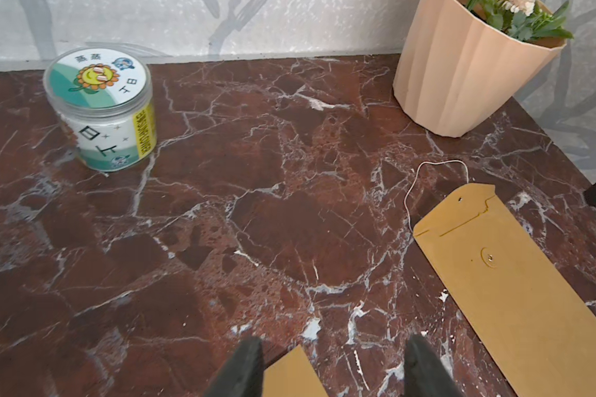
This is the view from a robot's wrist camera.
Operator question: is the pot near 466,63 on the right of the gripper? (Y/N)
Y
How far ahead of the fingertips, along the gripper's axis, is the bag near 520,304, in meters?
approx. 0.232 m
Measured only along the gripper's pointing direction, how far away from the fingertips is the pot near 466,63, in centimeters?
approx. 38.5 cm
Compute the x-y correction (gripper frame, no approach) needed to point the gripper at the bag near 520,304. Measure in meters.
0.225 m right / 0.246 m down
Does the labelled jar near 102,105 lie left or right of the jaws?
left
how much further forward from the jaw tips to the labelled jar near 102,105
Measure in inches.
approx. 9.0 in
